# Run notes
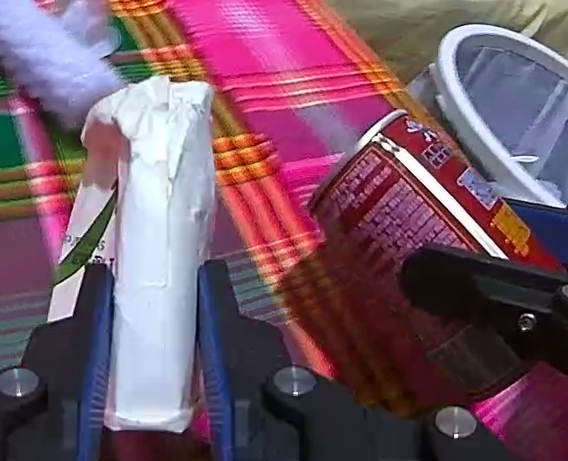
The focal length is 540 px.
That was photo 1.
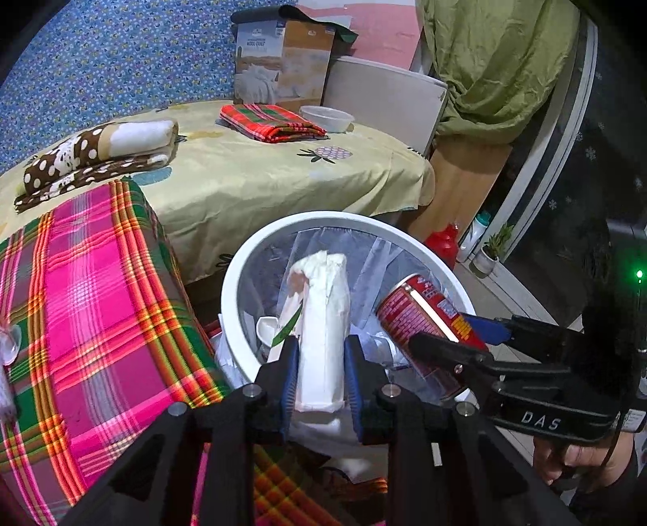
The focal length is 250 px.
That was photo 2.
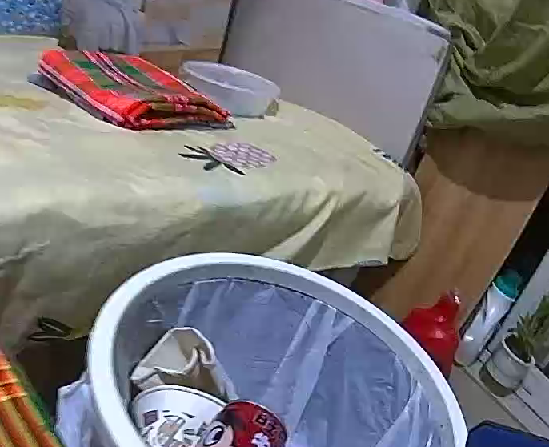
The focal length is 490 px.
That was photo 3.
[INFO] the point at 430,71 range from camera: 1.01 m
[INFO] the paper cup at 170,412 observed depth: 0.29 m
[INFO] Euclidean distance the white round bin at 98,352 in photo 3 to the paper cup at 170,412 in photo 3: 0.09 m
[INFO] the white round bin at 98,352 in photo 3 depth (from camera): 0.23 m
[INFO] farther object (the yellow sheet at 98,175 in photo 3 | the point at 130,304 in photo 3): the yellow sheet at 98,175 in photo 3
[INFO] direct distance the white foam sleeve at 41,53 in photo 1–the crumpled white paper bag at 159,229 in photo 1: 0.14 m
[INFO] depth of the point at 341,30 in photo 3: 1.15 m
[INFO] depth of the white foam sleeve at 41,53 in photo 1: 0.20 m
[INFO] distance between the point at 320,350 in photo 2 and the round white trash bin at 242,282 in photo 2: 0.12 m
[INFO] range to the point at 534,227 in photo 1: 0.18 m
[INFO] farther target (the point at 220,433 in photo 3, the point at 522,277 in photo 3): the point at 522,277 in photo 3
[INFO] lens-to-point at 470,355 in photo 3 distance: 1.07 m
